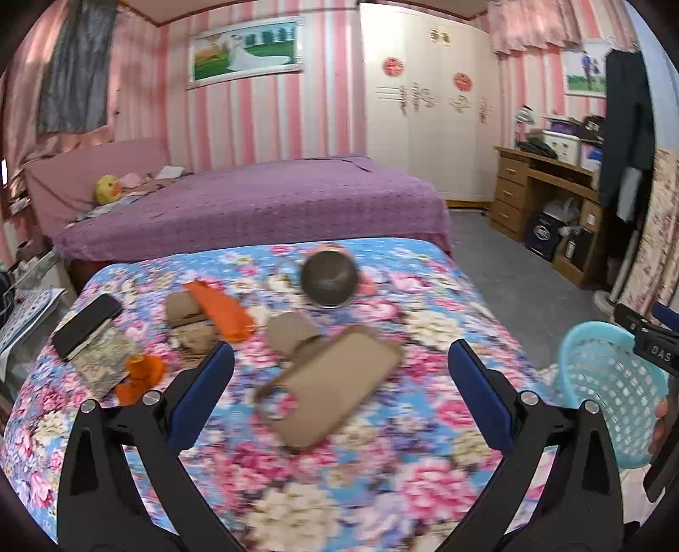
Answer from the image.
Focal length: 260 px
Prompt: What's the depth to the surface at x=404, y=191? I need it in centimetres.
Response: Approx. 101.6 cm

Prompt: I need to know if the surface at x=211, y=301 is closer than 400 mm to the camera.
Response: Yes

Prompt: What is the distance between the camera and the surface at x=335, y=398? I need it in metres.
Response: Approx. 0.215 m

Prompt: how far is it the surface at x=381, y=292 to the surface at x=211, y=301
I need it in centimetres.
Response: Approx. 22.7 cm

